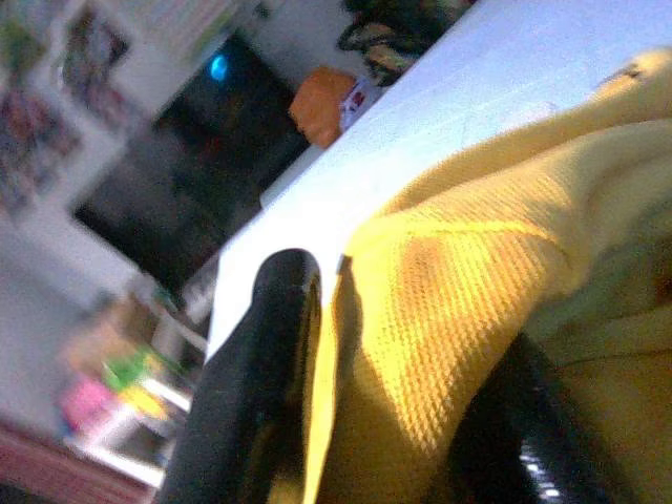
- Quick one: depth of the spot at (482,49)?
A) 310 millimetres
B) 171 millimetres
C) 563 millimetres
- C
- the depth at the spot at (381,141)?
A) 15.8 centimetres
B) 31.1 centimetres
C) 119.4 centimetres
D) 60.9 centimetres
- D
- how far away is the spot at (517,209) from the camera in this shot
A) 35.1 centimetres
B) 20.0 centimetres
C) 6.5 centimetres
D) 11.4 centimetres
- C
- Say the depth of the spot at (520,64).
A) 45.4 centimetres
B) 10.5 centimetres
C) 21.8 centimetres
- A
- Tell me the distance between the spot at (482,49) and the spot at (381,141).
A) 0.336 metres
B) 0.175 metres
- B
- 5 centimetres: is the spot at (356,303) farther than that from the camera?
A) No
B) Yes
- B
